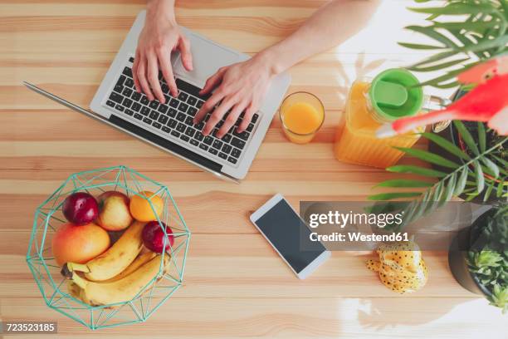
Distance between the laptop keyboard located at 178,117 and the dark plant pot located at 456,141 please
49.9 cm
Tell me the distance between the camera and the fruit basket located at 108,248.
99.4 cm
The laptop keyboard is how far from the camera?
107.4 cm
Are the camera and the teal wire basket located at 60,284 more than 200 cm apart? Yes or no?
no
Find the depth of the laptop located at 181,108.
108.1 cm
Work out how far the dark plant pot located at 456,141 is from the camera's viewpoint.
94.3 cm
